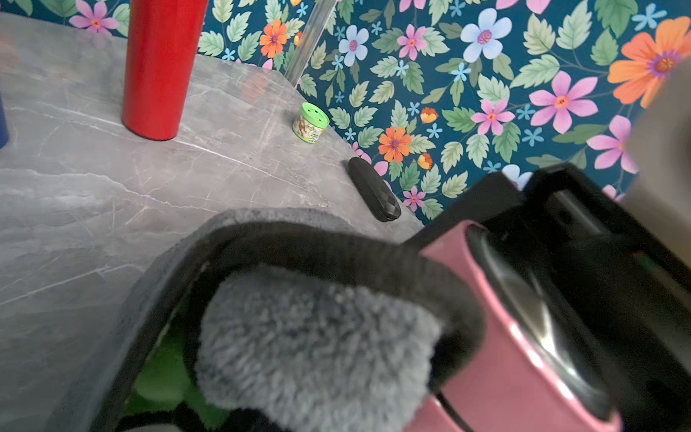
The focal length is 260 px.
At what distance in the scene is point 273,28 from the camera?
63.6cm

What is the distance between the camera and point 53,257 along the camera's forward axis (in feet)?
0.610

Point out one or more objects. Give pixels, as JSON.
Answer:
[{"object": "pink thermos", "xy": [508, 380]}, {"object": "cloth", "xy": [315, 339]}]

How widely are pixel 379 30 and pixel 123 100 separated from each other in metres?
0.588

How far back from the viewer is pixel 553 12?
0.499 m

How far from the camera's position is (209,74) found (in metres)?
0.491

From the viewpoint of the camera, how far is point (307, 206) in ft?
1.386

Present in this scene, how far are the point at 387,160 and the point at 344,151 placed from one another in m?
0.138

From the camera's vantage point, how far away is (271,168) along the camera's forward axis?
0.427 meters

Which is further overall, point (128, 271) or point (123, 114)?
point (123, 114)

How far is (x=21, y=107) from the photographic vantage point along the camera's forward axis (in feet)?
0.778

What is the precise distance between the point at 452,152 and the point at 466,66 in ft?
0.565

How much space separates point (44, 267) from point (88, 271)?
0.026 meters

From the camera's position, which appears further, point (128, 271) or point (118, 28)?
point (118, 28)

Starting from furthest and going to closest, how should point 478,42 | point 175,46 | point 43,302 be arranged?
1. point 478,42
2. point 175,46
3. point 43,302

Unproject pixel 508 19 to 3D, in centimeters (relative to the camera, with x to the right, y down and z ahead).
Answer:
(31.6, -36.2, 53.2)

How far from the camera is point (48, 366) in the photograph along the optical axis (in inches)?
6.03

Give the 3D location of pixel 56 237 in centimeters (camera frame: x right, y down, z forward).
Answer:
(-23.9, 1.6, 19.4)
